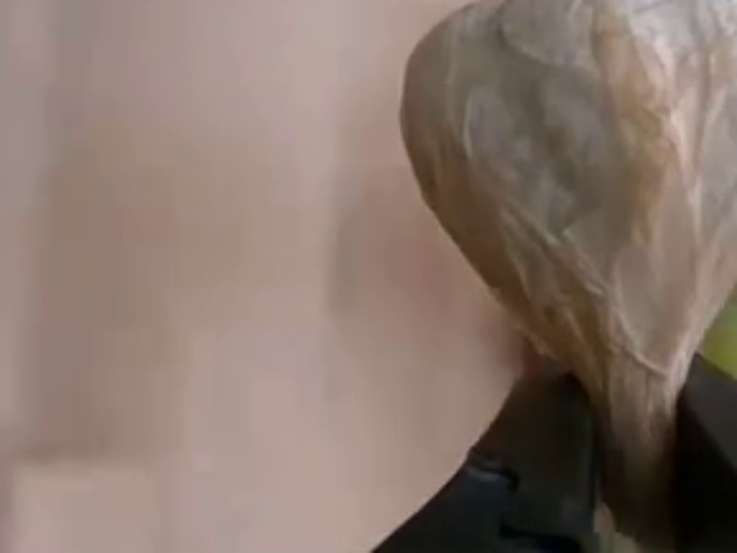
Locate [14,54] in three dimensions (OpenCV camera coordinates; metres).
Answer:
(-0.107, -0.069, 0.280)

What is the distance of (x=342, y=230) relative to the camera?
0.311 meters

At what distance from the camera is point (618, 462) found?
8.6cm

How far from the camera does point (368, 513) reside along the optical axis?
0.321 metres

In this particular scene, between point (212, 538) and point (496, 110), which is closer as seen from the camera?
point (496, 110)

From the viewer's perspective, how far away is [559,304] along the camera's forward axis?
0.290 feet

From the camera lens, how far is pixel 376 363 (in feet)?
1.043

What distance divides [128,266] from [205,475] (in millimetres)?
76

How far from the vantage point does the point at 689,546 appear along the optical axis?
85 millimetres

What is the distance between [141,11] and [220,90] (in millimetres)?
34

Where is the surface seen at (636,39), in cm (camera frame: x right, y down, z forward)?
(2.8, -2.5, 8.4)

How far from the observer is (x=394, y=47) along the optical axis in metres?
0.311

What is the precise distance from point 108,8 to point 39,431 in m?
0.138

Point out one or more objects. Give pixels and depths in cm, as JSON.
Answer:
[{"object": "garlic", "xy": [610, 182], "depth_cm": 8.4}]

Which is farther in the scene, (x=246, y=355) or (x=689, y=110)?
(x=246, y=355)

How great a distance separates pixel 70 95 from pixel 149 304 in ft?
0.234

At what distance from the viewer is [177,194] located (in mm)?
296
